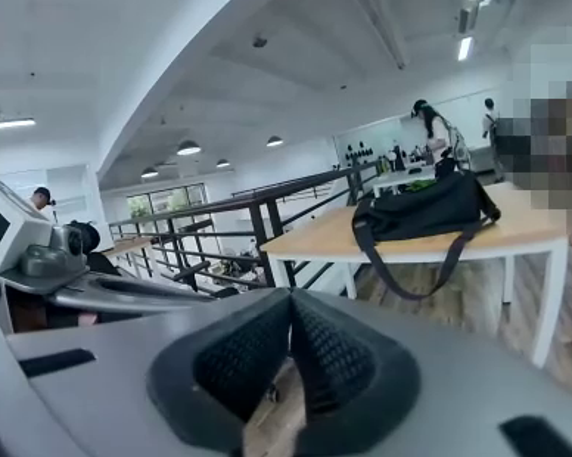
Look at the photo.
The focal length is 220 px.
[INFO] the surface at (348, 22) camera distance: 9 feet
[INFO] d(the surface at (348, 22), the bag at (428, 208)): 13 feet
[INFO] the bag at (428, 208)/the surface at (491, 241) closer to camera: The surface at (491, 241)
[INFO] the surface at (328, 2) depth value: 7 feet
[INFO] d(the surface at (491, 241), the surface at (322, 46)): 15 feet
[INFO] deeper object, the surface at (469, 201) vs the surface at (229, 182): The surface at (229, 182)
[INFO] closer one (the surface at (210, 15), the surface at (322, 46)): The surface at (210, 15)
